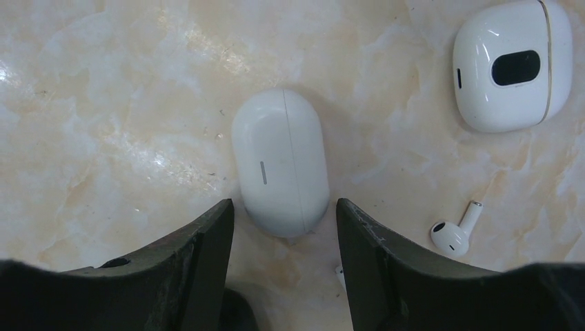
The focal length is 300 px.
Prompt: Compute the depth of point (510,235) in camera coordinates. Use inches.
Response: 6.3 inches

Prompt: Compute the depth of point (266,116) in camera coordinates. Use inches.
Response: 4.8 inches

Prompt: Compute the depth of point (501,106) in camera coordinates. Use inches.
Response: 4.9 inches

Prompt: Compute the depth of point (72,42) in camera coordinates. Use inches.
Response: 5.3 inches

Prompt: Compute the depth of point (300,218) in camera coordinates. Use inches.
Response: 5.2 inches

